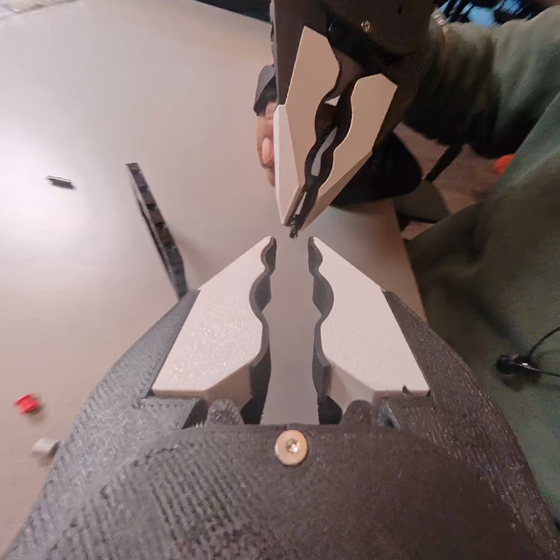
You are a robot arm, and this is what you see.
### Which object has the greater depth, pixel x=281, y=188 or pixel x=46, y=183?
Pixel x=46, y=183.

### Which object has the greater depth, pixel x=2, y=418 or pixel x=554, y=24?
Pixel x=554, y=24.

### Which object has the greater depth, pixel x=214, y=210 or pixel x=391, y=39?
Pixel x=214, y=210.

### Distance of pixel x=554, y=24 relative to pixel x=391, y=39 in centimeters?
26.2 centimetres.

